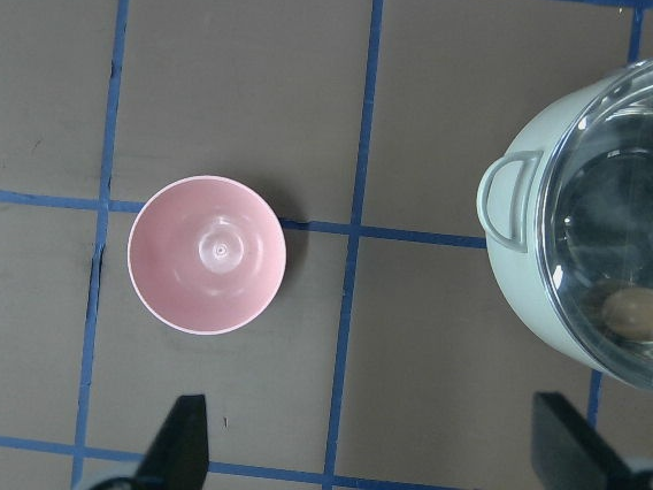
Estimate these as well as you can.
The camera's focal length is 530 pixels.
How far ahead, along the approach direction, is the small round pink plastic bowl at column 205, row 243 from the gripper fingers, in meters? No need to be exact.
0.34
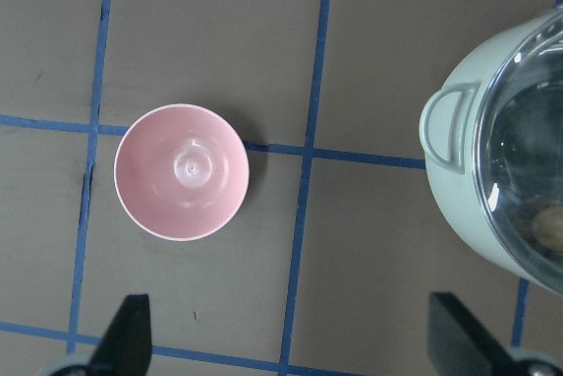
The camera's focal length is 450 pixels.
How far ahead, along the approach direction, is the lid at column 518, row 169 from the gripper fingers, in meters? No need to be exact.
0.28
